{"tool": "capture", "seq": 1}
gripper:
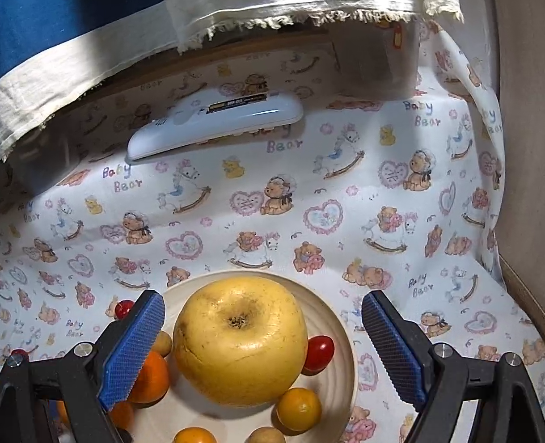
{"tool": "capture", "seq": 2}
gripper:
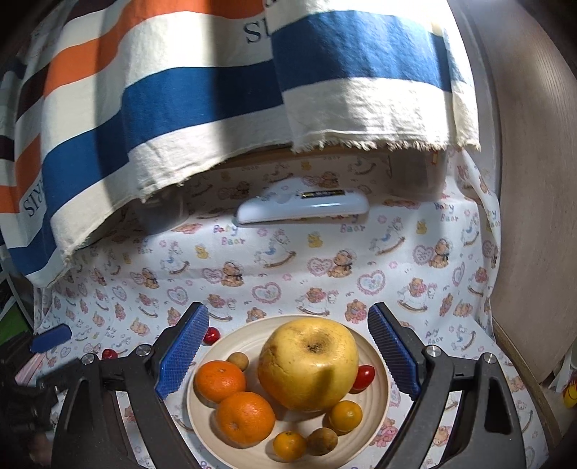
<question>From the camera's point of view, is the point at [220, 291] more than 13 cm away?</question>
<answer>Yes</answer>
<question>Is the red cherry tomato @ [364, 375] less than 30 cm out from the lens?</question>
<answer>Yes</answer>
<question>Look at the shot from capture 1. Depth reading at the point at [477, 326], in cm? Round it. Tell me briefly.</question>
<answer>Approximately 19 cm.</answer>
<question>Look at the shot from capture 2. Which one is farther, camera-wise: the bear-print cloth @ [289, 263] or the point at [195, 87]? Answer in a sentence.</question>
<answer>That would be the bear-print cloth @ [289, 263].</answer>
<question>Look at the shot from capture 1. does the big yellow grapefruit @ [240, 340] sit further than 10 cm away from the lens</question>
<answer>Yes</answer>
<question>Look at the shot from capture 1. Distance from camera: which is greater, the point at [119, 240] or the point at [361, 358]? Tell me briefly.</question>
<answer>Farther: the point at [119, 240]</answer>
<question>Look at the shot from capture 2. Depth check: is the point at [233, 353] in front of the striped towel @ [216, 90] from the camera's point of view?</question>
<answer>No</answer>
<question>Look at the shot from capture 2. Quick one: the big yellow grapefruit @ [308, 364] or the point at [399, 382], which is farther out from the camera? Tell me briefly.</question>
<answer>Looks like the big yellow grapefruit @ [308, 364].</answer>
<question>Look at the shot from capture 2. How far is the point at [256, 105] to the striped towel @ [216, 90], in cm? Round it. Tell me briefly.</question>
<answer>Close to 5 cm.</answer>
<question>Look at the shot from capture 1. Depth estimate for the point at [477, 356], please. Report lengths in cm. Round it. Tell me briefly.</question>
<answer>Approximately 16 cm.</answer>
